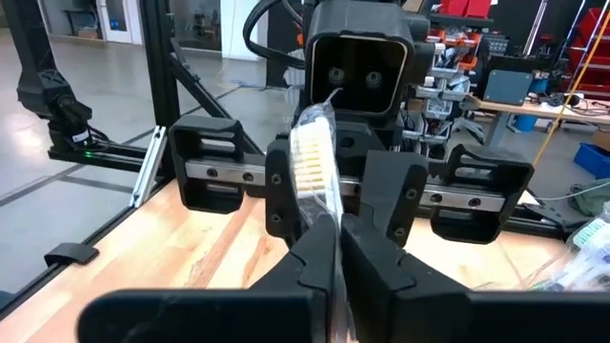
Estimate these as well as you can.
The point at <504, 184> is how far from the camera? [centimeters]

15.8cm

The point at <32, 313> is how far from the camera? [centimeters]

33.1cm

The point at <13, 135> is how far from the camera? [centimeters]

254.7cm

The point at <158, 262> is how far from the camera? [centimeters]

41.3cm

